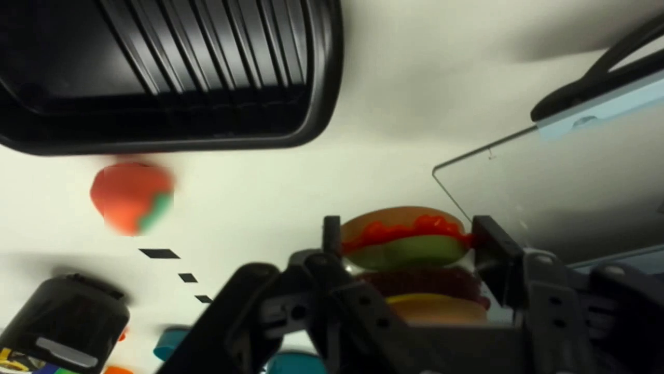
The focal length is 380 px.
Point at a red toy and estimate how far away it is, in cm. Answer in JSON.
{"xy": [132, 193], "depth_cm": 27.5}
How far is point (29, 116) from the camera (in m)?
0.267
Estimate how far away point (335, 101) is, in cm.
20.3
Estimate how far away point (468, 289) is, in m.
0.149
